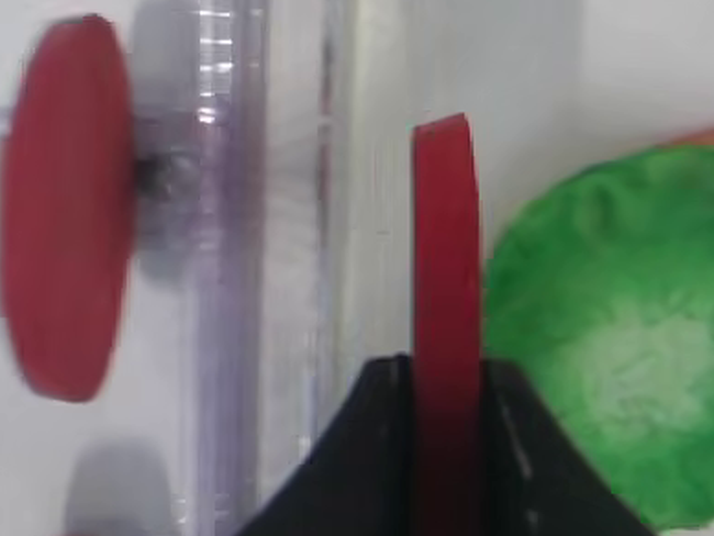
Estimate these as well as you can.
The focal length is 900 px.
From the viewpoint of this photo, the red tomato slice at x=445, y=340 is 10.8 centimetres away.
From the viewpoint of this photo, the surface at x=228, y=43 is 22.7 centimetres away.
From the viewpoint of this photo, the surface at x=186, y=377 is 25.7 centimetres away.
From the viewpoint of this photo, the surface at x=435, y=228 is 11.1 centimetres away.
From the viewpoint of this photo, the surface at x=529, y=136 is 23.9 centimetres away.
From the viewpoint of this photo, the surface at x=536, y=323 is 23.6 centimetres away.
